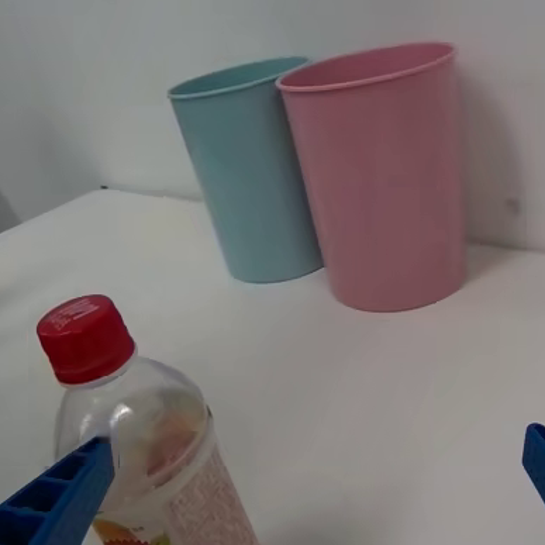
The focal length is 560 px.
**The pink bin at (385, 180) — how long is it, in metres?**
Roughly 0.266 m

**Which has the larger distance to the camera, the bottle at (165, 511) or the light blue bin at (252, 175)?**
The light blue bin

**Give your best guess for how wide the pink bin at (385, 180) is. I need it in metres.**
Roughly 0.148 m

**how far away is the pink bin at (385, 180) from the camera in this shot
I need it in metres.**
Roughly 0.482 m

